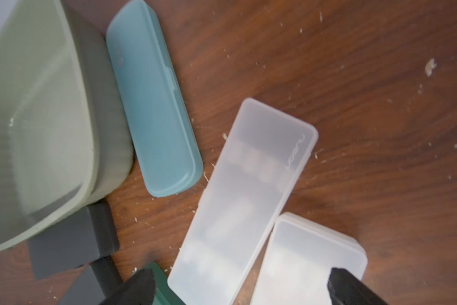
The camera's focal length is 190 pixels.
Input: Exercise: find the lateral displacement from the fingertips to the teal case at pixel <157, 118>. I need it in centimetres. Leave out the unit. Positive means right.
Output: -8.4
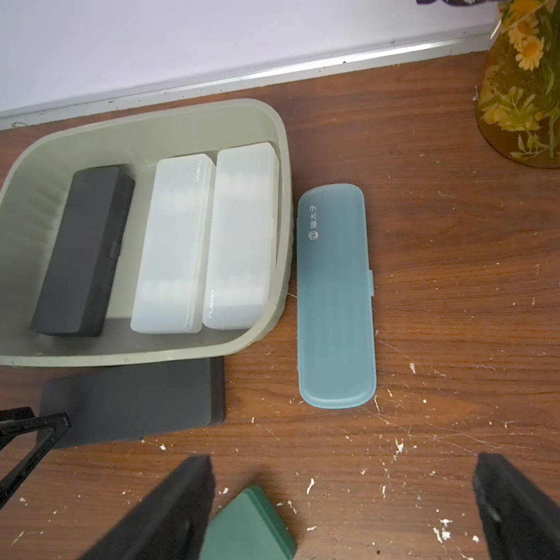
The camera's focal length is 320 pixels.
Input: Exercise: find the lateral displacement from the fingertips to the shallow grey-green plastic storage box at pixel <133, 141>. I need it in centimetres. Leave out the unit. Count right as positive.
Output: -23.6
